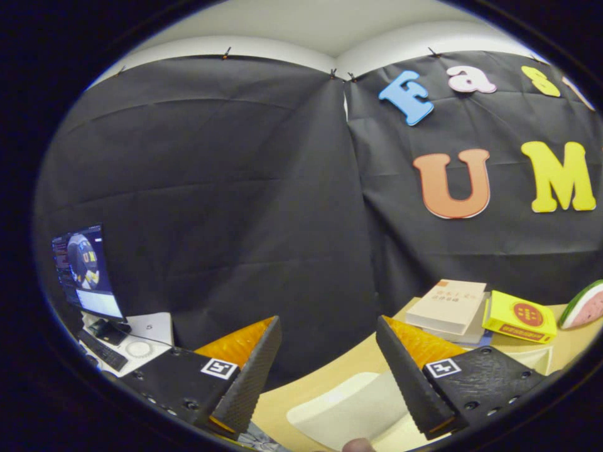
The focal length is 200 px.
point x=203, y=240 depth value:
0.665 metres
point x=269, y=162 depth value:
0.761 metres
point x=383, y=247 depth value:
0.897 metres
point x=445, y=316 depth value:
0.337 metres
point x=227, y=183 depth value:
0.695 metres
point x=277, y=145 depth value:
0.773 metres
